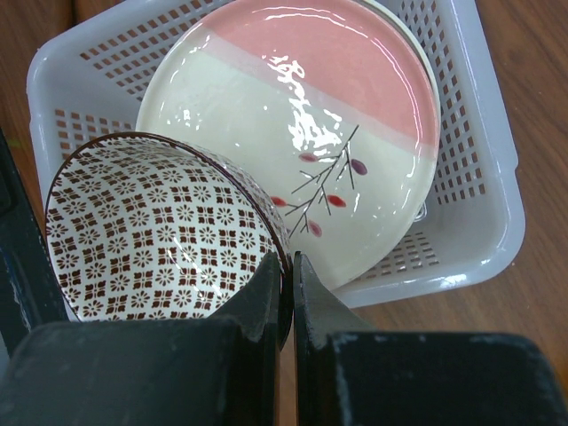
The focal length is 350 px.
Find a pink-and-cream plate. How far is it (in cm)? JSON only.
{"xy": [311, 92], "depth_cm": 23.5}
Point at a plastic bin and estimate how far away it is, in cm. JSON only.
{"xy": [90, 75], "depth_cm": 32.4}
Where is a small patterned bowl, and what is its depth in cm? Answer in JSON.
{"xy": [161, 228], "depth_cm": 17.8}
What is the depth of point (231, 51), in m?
0.25
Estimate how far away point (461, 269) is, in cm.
20.8
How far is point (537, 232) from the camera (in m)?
0.29
